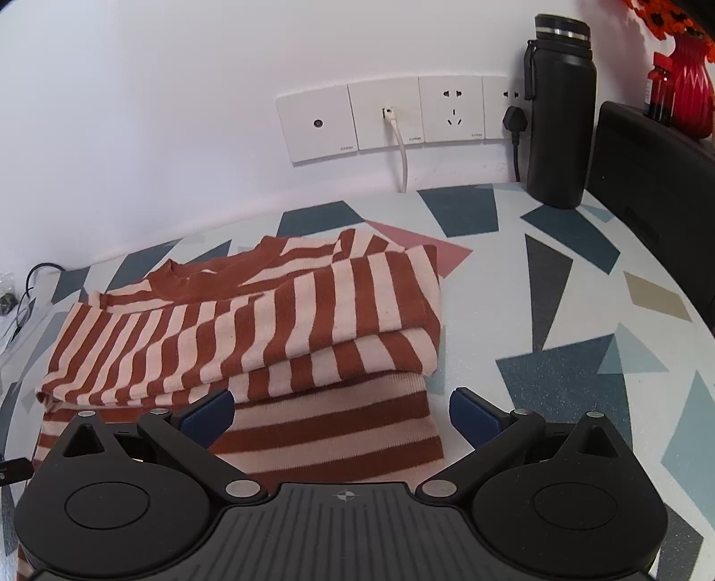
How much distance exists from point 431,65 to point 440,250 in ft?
0.78

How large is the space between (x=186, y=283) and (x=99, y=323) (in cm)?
12.0

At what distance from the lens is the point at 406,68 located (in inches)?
12.46

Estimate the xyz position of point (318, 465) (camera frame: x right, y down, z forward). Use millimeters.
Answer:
(-15, 94, 187)

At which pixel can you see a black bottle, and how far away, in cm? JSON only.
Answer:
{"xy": [558, 116], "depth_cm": 27.5}

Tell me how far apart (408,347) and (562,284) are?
0.17 metres

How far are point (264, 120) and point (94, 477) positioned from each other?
0.41 meters

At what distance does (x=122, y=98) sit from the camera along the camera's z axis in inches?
11.92

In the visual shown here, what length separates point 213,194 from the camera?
0.42 m

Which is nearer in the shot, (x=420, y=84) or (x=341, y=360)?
(x=341, y=360)

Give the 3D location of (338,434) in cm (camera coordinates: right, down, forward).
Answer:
(-0.2, 7.7, 19.8)

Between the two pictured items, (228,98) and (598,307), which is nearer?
(598,307)

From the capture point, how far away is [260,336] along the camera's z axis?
26.0 centimetres

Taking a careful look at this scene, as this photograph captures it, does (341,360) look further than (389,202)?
No

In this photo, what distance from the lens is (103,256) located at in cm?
46.4

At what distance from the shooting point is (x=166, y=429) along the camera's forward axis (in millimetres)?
78

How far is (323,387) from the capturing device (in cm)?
21.7

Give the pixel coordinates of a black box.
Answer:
(653,178)

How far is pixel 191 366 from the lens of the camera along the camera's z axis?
247 mm
